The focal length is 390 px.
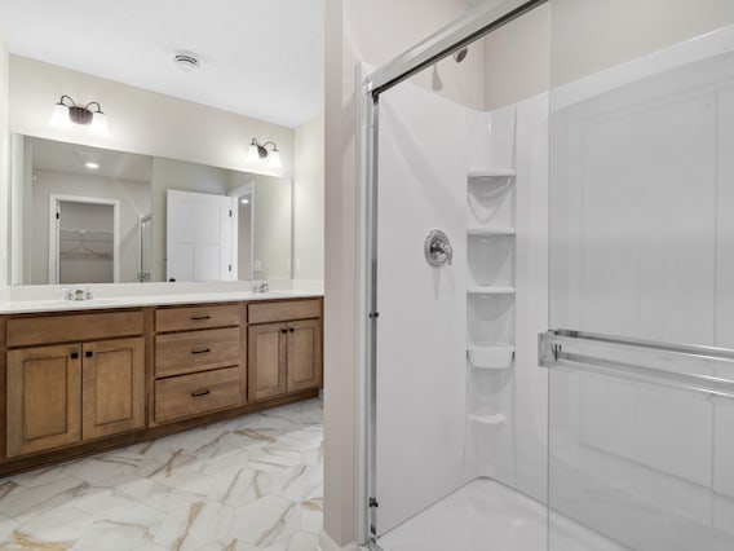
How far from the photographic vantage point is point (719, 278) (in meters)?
0.95

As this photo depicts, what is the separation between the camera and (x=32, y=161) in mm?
2511

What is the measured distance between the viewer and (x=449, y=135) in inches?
75.1

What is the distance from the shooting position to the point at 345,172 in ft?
4.83

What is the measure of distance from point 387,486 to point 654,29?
1864 mm

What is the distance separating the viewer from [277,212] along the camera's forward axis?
368 centimetres

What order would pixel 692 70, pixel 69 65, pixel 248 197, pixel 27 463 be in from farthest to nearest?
1. pixel 248 197
2. pixel 69 65
3. pixel 27 463
4. pixel 692 70

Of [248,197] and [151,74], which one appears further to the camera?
[248,197]

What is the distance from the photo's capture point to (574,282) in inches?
44.5

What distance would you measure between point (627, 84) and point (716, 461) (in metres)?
0.98

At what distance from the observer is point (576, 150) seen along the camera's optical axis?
1.12 meters

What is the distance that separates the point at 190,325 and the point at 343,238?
1.63 m

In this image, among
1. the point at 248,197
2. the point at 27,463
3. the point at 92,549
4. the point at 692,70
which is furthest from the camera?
the point at 248,197

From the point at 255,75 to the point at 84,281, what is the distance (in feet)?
6.29

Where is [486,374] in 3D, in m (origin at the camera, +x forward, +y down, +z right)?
(2.10, 0.53, 0.64)

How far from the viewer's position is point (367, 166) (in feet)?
4.90

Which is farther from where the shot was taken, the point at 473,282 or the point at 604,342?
the point at 473,282

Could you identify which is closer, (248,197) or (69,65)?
(69,65)

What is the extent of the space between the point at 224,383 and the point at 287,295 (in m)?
0.81

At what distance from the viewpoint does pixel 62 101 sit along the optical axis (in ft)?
8.49

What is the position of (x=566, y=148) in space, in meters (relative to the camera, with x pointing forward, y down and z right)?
(1.14, -0.37, 0.58)

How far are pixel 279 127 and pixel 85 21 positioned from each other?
1731 mm

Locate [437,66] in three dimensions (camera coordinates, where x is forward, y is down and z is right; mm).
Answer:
(1870, -1004, 334)
